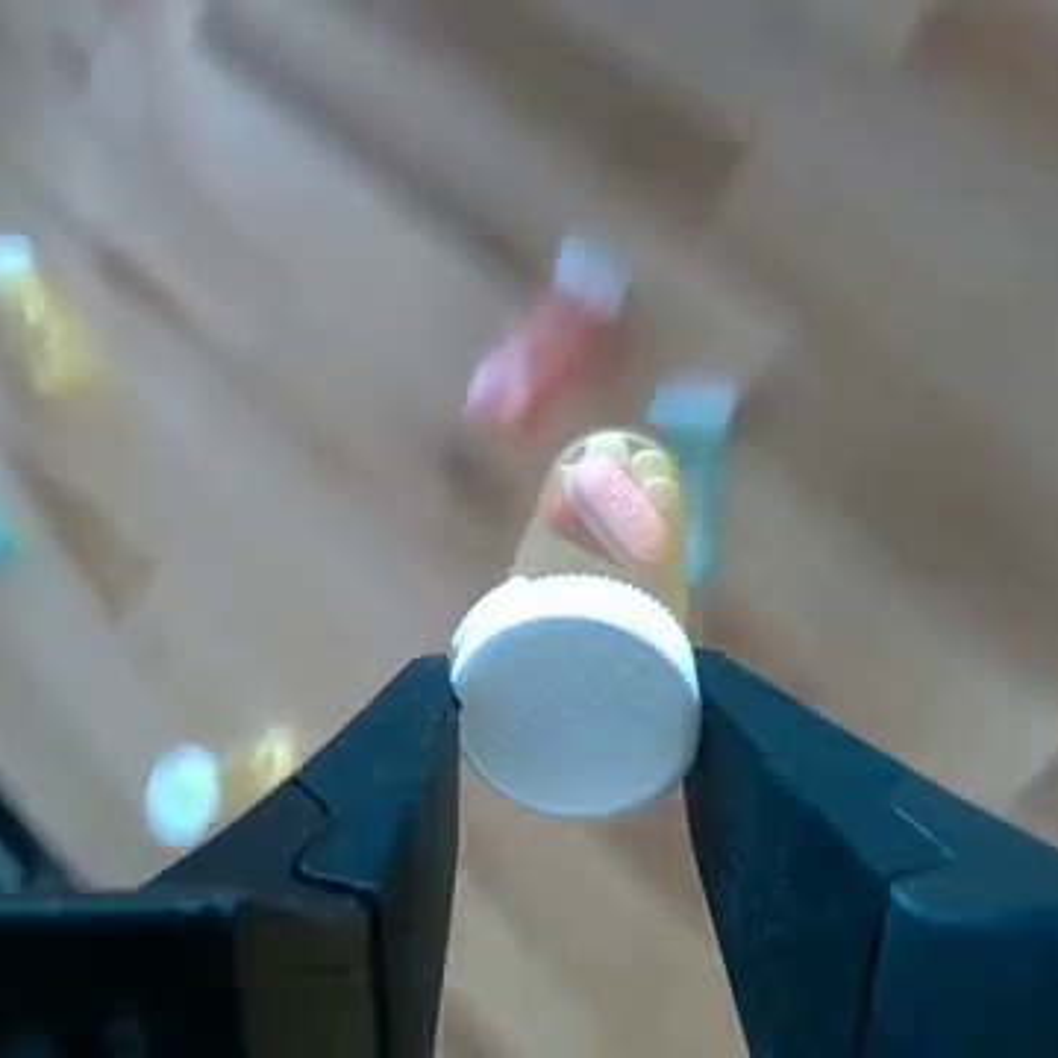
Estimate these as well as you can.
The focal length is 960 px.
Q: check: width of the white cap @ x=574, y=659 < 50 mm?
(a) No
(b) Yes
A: b
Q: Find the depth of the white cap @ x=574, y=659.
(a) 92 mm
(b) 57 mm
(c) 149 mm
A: a
